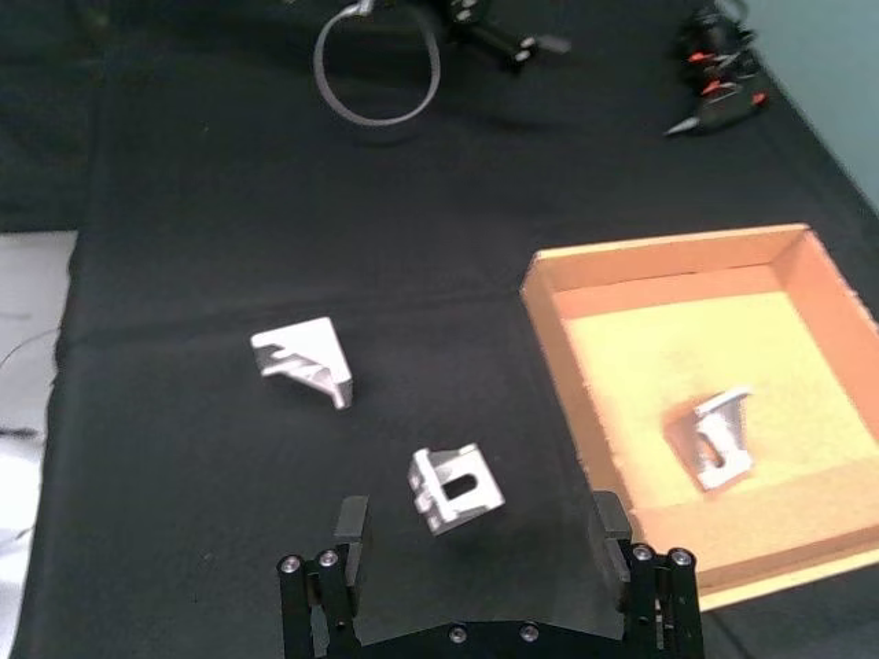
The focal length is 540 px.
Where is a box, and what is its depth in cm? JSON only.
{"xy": [651, 326], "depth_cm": 35.4}
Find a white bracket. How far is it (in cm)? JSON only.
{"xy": [453, 483], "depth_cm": 28.2}
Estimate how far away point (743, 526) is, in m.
0.294
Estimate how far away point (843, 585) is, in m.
0.289
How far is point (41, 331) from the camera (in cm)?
105.3
